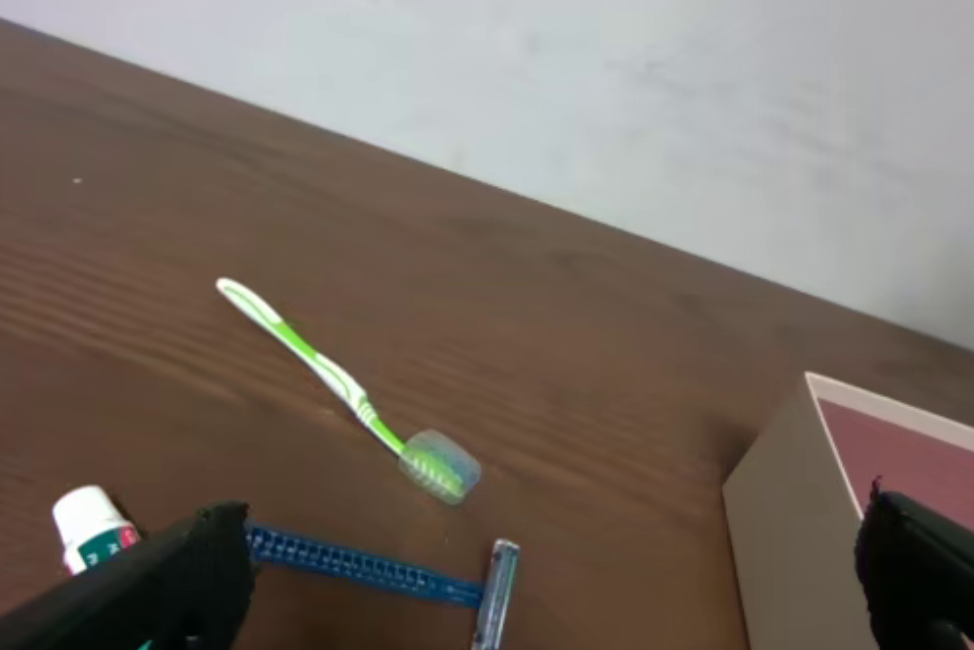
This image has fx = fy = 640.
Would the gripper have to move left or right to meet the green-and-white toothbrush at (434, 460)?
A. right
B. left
B

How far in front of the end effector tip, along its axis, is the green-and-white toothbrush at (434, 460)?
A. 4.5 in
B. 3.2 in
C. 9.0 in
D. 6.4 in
D

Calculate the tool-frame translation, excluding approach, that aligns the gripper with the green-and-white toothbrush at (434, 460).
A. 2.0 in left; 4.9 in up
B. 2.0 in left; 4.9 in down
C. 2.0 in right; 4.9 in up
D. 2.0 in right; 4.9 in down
B

